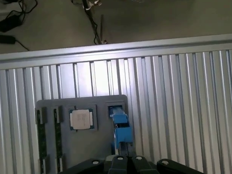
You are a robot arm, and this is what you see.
The distance between the lens and the disk near <119, 126> is 7 in.
Of the tray near <103, 155> and point <132, 5>, the one nearer the lens is the tray near <103, 155>.
The scene depth at the slatted aluminium table near <175, 109> is 14 in.
The additional distance from the camera to point <106, 31>, beyond the small square silver chip near <82, 119>, is 34 in.
distance from the tray near <103, 155> to the small square silver chip near <82, 119> is roughly 4 in
A straight line from the slatted aluminium table near <175, 109> to the disk near <119, 126> would be 8 in long.
Point <17, 56> appears at a camera distance of 13 in.
From the lens, point <104, 102> is about 13 in away.
